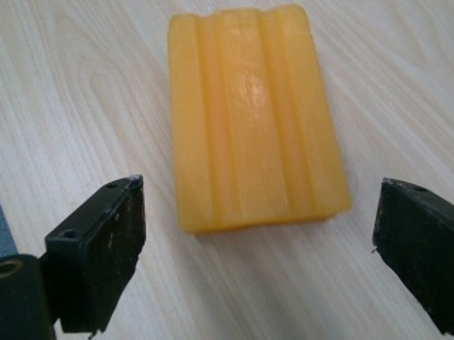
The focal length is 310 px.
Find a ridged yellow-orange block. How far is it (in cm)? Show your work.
Position in the image: (260, 173)
Opposite edges: (173, 125), (328, 110)
Span in the image = √((328 − 173)² + (125 − 110)²) = 156 px
Physical span ≈ 7.0 cm
Distance = focal length × physical span / span in the image = 310 × 7.0 / 156 = 13.9 cm
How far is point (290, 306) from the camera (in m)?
0.145
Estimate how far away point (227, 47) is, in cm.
14.8
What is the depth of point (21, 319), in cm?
4.9
